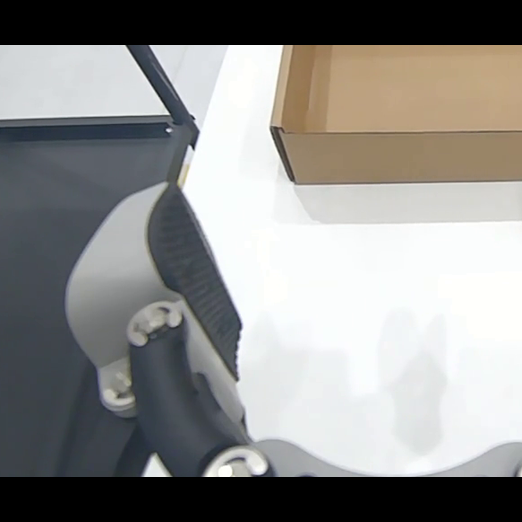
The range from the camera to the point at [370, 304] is 287 millimetres.
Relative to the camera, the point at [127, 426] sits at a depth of 95 millimetres.
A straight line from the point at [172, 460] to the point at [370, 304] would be 225 millimetres long.
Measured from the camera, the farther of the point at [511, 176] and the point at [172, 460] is the point at [511, 176].
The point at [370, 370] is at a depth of 271 millimetres.
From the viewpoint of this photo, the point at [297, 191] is 334 millimetres away.
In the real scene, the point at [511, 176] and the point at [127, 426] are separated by 294 millimetres, point to point.
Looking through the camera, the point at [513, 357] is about 251 millimetres away.
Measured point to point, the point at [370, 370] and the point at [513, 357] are 91 millimetres apart.
